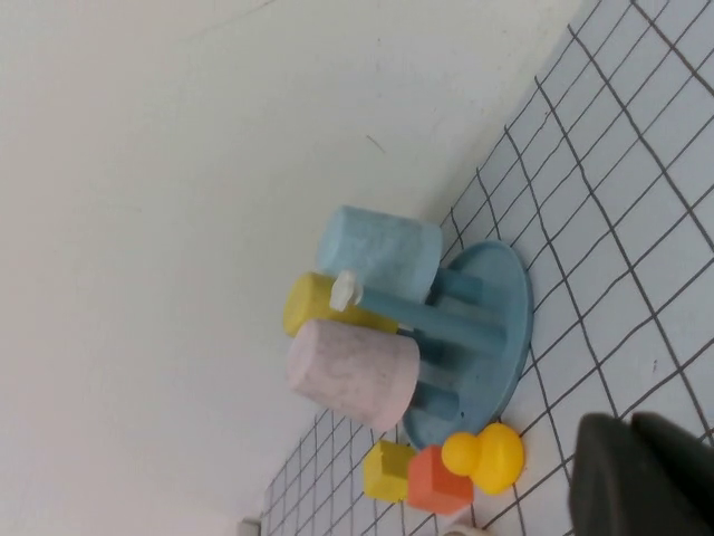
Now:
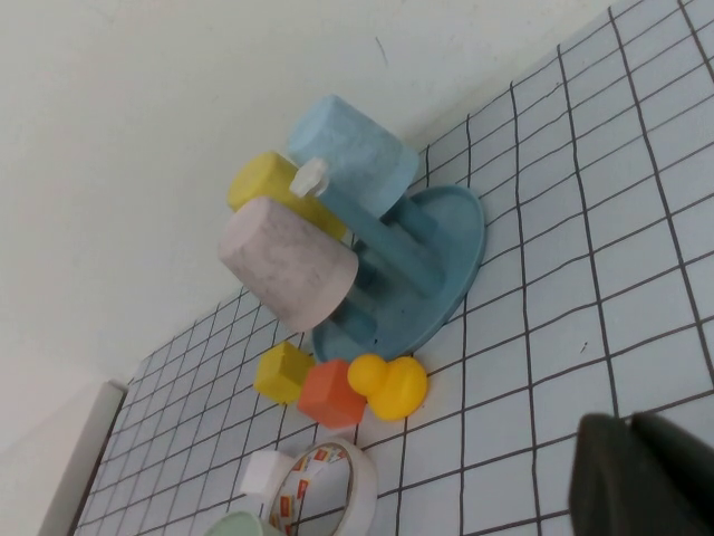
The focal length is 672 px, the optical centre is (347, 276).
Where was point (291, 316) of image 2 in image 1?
[373, 420]
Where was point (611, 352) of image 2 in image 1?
[681, 363]
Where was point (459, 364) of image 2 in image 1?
[545, 416]
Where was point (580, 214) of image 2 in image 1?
[608, 233]
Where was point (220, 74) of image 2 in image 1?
[242, 216]
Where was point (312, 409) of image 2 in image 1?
[423, 502]
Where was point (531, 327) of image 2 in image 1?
[600, 359]
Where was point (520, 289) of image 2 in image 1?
[578, 324]
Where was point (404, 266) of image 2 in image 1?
[460, 336]
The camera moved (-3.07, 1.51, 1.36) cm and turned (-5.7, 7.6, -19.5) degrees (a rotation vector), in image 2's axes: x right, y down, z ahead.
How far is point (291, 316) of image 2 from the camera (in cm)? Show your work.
In image 1: (373, 420)
Lens distortion: small
With the camera's turn undone = (373, 420) rotated by (5.7, -7.6, 19.5) degrees = (248, 339)
Shift in x = 248 − 291 = -43 px
Pixels from centre = 248 − 347 = -99 px
Depth = (focal length × move right − pixels from centre × move ahead) / shift = (672 × (-3.07) − (-99) × 1.36) / (-43) = (-2063.04 − (-134.64)) / (-43) = -1928.4 / (-43) = 44.8 cm
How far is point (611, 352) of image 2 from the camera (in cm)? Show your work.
In image 1: (681, 363)
Lens distortion: small
With the camera's turn undone = (681, 363) rotated by (5.7, -7.6, 19.5) degrees = (540, 379)
Shift in x = 540 − 611 = -71 px
Pixels from centre = 540 − 347 = 193 px
Depth = (focal length × move right − pixels from centre × move ahead) / shift = (672 × (-3.07) − 193 × 1.36) / (-71) = (-2063.04 − 262.48) / (-71) = -2325.52 / (-71) = 32.8 cm
